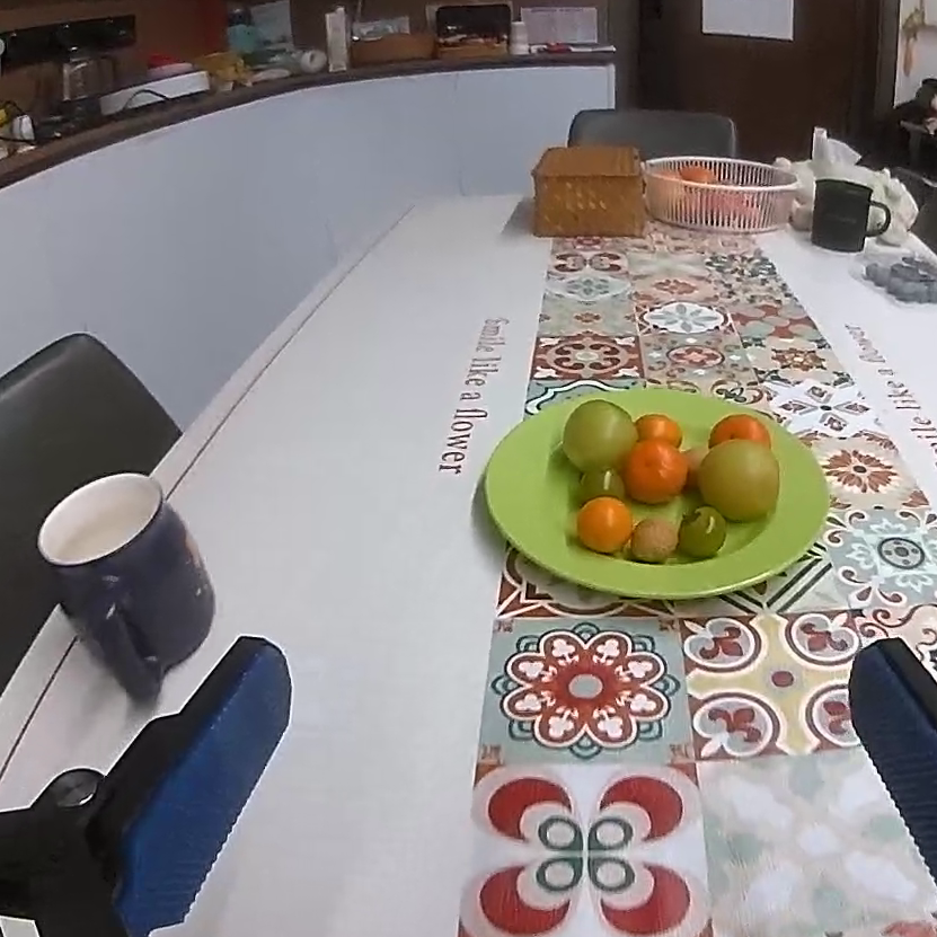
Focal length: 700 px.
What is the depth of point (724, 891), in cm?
23.9
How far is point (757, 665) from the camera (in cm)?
34.2
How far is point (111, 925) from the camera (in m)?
0.046
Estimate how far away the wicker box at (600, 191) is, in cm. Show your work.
Actual span ≈ 15.6 cm
Endpoints: (535, 191), (643, 191)
Span in pixels = 643 − 535 = 108 px
Distance = focal length × actual span ÷ span in pixels = 700 × 15.6 ÷ 108 = 101.1 cm
